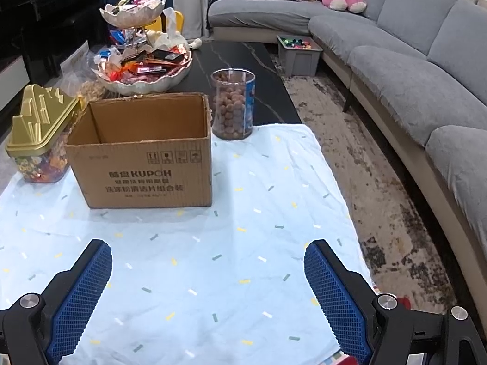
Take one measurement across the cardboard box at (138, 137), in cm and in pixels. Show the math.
Physical size ≈ 20.6 cm
Edge pixels: (137, 97), (140, 207)
Apparent size = sqrt((140 - 137)^2 + (207 - 97)^2) = 110 px
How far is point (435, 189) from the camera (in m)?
0.740
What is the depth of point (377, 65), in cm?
104.4
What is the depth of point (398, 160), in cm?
115.5
